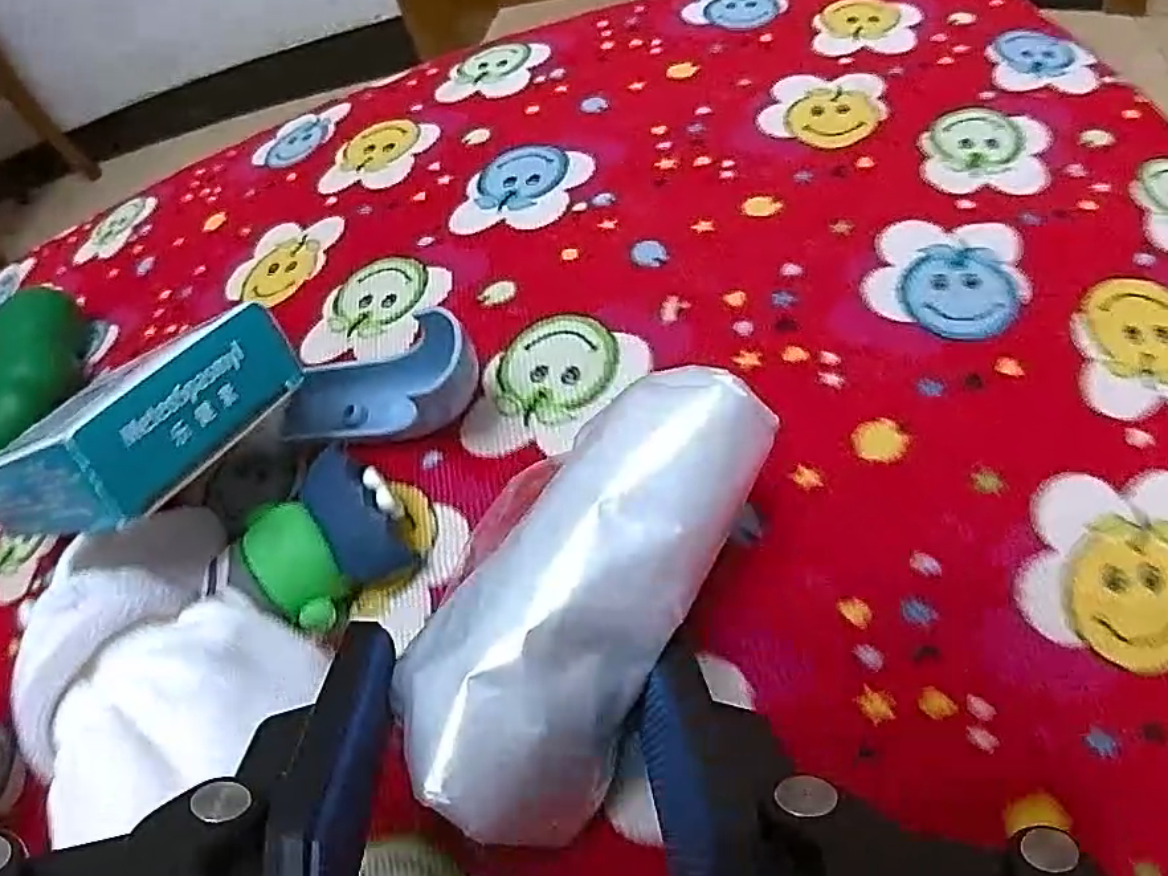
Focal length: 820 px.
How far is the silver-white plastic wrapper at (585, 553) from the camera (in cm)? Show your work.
Real size: about 6.9 cm
Edge pixels: (454, 825), (676, 368)
Size in the image = sqrt((676 - 454)^2 + (825 - 368)^2) = 508 px
Distance = focal length * real size / size in the image = 820 * 6.9 / 508 = 11.1 cm
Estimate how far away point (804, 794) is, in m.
0.075
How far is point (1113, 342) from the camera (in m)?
0.129
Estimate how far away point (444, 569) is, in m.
0.151
